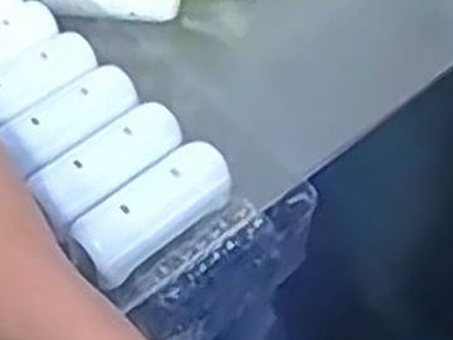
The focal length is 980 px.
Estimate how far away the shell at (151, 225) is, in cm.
42.6
